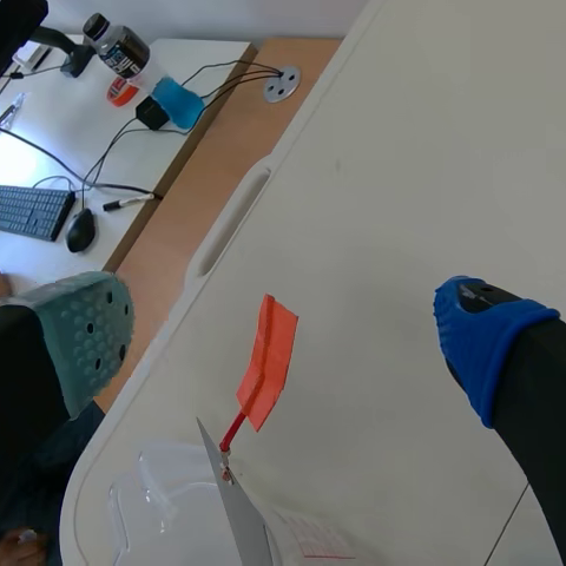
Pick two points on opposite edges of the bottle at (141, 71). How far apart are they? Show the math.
True size ~ 5.8 cm
Edge pixels: (131, 83), (153, 58)
Apparent size = sqrt((153 - 131)**2 + (83 - 58)**2) = 33 px
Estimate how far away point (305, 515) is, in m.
0.247
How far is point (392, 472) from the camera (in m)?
0.234
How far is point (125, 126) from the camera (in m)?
0.980
